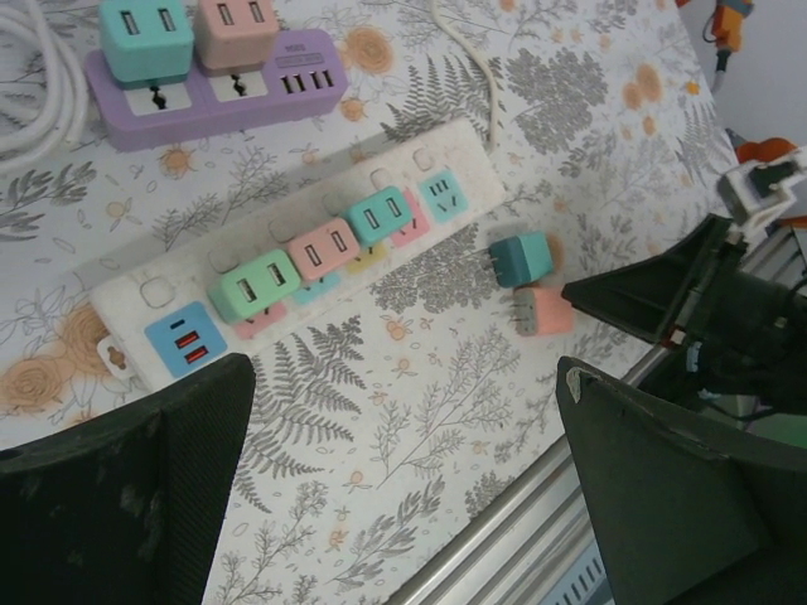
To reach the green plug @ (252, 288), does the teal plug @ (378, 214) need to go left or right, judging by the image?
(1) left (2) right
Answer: (1) left
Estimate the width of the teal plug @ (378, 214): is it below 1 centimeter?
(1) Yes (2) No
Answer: (2) No
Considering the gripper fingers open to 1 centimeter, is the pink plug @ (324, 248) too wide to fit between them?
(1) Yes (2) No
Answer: (1) Yes
